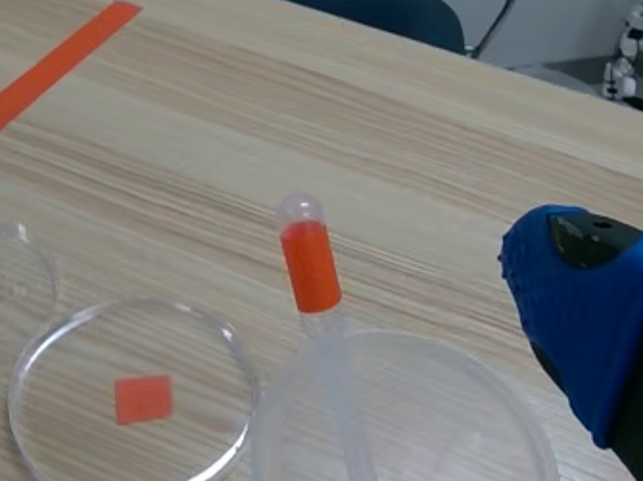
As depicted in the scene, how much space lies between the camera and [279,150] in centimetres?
40.8

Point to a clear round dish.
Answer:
(83, 447)

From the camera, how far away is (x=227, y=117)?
0.420m

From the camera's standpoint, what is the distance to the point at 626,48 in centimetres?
178.1

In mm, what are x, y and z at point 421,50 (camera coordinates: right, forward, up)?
(67, 506, 129)

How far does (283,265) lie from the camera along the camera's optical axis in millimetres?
350

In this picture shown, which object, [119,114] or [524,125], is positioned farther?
[524,125]

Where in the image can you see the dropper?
(309, 269)

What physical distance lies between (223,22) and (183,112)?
0.103 metres

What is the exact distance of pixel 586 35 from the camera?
1.799 metres

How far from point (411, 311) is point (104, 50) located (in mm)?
247

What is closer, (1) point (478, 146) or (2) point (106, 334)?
(2) point (106, 334)

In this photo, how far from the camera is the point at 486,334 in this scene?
342 mm

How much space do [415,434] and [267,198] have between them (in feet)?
0.572

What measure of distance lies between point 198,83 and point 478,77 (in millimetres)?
185

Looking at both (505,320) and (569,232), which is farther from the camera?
(505,320)

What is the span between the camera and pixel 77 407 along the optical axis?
0.924 ft

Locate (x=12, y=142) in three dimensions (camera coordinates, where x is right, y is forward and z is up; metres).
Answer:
(-0.158, 0.375, 0.050)

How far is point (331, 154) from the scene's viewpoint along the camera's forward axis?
0.413m
